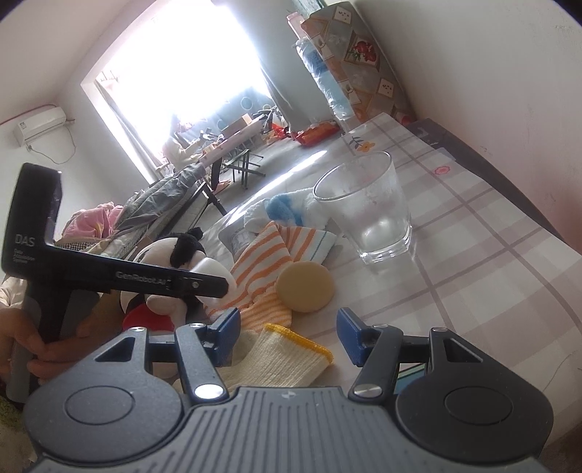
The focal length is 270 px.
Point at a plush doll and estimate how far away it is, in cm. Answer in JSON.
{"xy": [160, 314], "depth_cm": 25.5}
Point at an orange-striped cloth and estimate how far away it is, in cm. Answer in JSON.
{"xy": [277, 245], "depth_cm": 27.8}
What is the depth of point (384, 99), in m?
0.768
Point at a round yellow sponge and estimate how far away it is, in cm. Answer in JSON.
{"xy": [304, 286], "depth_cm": 24.1}
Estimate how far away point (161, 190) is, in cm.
123.2
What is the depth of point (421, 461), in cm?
3.3
